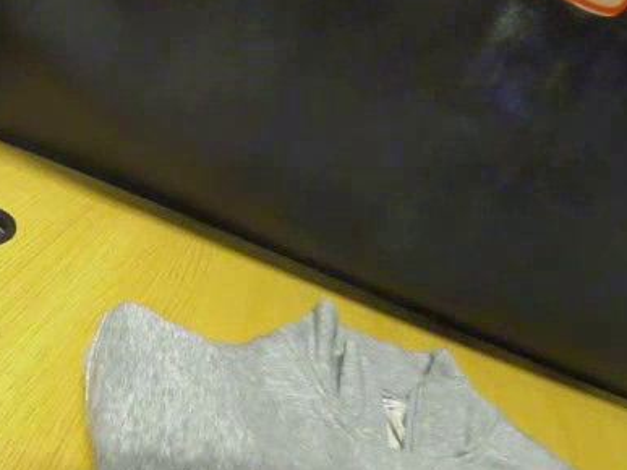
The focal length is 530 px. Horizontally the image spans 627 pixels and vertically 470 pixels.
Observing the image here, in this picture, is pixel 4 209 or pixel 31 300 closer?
pixel 31 300

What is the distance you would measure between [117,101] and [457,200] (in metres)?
0.269

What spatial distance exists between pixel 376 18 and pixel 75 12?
219mm

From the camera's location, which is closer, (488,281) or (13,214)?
(13,214)

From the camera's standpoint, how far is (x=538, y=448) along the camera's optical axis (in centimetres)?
30.8

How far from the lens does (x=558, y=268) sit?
0.393 m

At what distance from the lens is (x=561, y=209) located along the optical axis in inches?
14.47

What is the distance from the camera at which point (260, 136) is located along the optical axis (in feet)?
1.211

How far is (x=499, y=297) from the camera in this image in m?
0.412

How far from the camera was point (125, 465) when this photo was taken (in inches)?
6.54

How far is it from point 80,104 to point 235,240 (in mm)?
181

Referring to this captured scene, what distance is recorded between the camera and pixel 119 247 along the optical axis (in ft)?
1.163

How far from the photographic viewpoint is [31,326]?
252 millimetres

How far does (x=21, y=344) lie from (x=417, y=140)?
293 mm

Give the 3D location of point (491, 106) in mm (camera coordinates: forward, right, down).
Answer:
(338, 126, -101)

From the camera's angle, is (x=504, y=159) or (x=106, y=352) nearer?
(x=106, y=352)

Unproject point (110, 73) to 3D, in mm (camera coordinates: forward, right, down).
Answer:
(353, -147, -141)

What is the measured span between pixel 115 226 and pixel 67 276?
8.2 centimetres

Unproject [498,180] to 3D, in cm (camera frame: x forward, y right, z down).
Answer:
(36.4, 13.7, -4.6)

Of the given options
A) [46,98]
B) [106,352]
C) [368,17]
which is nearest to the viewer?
[106,352]

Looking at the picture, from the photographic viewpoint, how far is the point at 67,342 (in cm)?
25.4

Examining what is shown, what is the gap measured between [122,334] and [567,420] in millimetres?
385

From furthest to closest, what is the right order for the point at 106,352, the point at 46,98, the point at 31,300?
the point at 46,98 → the point at 31,300 → the point at 106,352
